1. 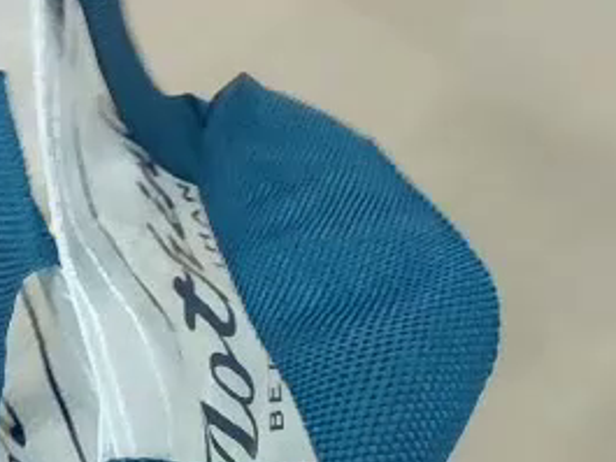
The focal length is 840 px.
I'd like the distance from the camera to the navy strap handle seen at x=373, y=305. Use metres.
0.120m
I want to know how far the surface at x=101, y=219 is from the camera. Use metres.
0.121m
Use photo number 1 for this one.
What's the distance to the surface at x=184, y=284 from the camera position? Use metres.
0.123m
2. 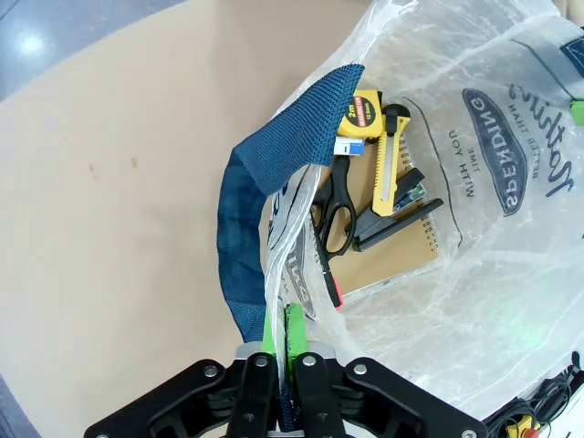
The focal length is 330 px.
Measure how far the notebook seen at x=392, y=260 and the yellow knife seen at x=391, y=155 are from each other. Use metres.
0.134m
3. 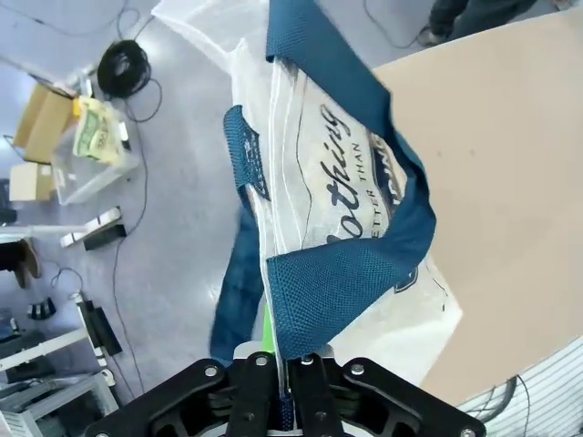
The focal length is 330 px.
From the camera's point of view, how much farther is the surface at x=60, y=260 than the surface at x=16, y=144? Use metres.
0.421m
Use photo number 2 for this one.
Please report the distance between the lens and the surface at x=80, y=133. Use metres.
0.347m
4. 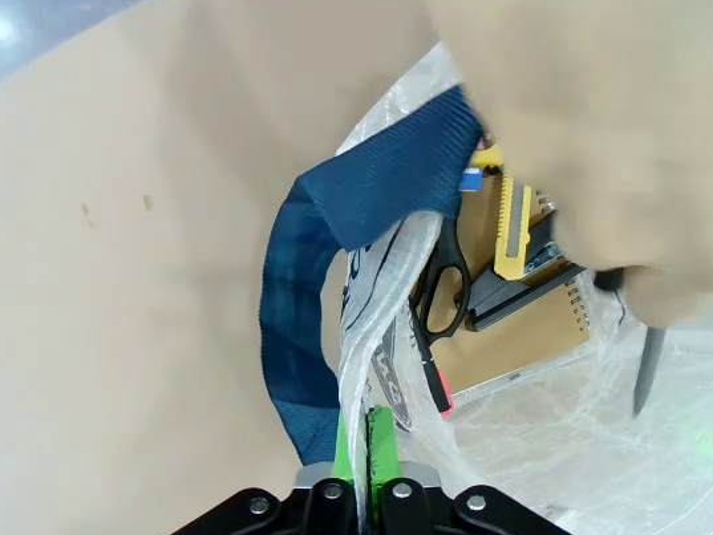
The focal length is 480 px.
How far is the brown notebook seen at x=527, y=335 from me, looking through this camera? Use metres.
0.397m
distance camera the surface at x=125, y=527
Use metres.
0.360m
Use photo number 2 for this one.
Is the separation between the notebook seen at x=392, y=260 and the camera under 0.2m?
Nope
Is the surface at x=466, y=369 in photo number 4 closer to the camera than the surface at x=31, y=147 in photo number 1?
Nope
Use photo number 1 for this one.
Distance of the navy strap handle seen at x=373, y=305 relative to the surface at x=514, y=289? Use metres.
0.414m
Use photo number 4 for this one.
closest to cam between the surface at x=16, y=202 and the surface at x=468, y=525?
The surface at x=468, y=525
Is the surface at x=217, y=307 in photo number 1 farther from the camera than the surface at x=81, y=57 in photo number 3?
Nope
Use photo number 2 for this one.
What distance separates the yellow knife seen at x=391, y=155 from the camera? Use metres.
0.351m
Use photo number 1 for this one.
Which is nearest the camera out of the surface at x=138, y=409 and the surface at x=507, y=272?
The surface at x=138, y=409
